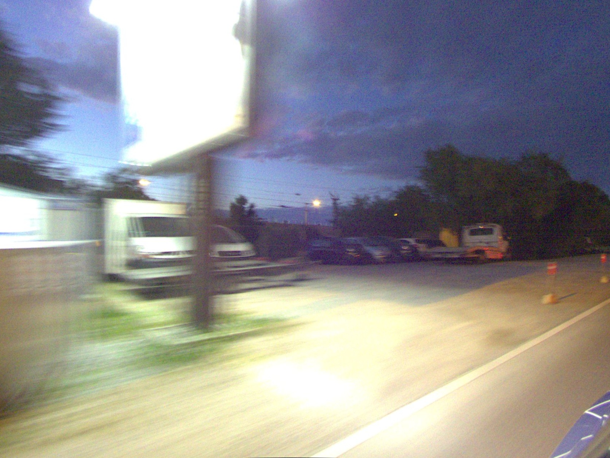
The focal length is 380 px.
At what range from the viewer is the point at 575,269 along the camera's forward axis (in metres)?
16.0

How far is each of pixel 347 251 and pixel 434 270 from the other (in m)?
4.59

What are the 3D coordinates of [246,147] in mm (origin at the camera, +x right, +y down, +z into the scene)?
(-818, -1088, 5227)

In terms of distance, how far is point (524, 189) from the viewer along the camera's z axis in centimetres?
2436

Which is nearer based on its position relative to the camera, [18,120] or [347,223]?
[18,120]

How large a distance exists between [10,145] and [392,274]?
14.5 metres

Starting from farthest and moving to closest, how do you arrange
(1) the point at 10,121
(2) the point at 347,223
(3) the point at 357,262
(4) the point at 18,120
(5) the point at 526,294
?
(2) the point at 347,223, (3) the point at 357,262, (1) the point at 10,121, (4) the point at 18,120, (5) the point at 526,294

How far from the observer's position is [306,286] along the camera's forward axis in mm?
10328

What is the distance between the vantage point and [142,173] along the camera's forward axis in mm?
7230

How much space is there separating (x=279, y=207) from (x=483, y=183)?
22883mm

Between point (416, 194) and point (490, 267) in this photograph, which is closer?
point (490, 267)

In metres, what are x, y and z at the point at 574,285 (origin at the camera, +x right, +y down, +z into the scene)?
(7.68, 1.55, 11.09)

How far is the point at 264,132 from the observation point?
4.72 m

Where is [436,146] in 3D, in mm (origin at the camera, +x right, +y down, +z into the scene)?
(9546, -5777, 27730)

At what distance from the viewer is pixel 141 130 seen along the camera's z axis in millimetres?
7037

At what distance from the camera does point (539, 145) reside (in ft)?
87.0

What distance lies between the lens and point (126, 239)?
1107 cm

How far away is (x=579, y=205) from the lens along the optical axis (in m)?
29.5

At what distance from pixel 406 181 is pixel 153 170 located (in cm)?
2956

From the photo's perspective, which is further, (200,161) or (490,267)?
(490,267)

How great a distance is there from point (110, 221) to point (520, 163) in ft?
78.4

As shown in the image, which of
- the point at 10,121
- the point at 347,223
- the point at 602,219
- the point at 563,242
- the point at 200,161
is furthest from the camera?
the point at 602,219

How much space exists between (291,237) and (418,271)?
886 cm
